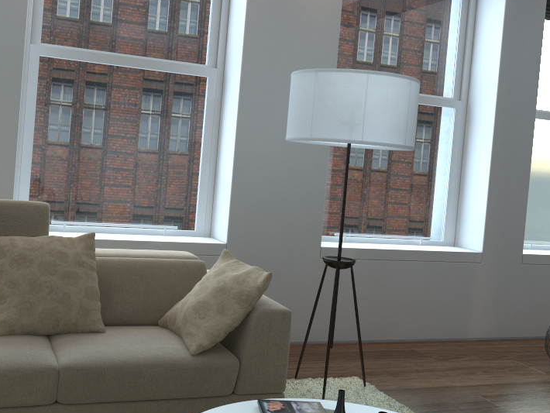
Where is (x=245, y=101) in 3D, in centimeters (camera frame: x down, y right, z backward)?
(-68, -20, -446)

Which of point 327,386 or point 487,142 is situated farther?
point 487,142

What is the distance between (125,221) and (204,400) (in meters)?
1.88

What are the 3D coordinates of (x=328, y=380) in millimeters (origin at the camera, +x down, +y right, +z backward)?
(987, 298, -3970)

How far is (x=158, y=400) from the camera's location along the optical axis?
2.87 m

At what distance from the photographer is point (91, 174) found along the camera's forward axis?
4421mm

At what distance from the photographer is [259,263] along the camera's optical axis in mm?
4609

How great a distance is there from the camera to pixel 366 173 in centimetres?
527

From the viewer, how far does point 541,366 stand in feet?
15.9

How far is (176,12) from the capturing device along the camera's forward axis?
181 inches

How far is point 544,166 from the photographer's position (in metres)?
5.98

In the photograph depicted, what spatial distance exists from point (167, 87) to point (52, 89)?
0.76 m

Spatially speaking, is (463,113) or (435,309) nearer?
(435,309)

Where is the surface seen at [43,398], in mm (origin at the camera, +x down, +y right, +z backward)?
(747, -900, -2664)

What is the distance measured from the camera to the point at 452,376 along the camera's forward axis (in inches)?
172

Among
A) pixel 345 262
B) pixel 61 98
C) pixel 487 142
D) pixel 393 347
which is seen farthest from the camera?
pixel 487 142

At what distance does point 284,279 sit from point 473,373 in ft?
4.39

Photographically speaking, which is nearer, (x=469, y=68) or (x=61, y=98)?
(x=61, y=98)

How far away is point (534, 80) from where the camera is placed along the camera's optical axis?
5424mm

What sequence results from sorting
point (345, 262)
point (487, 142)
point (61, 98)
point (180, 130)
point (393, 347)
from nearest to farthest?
point (345, 262), point (61, 98), point (180, 130), point (393, 347), point (487, 142)

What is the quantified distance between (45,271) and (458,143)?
365cm

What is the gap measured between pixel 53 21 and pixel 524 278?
4007mm

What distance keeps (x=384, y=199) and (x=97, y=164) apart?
222cm
